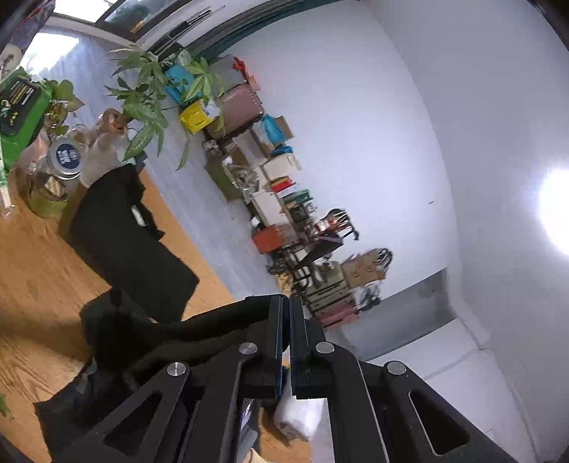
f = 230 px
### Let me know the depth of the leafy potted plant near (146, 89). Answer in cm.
around 33 cm

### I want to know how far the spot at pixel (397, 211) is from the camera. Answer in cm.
around 286 cm

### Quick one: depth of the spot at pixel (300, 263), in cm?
around 248 cm

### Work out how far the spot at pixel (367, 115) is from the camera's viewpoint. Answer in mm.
around 2435 mm

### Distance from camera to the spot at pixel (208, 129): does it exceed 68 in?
yes

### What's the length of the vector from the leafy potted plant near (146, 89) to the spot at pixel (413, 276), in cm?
around 389 cm

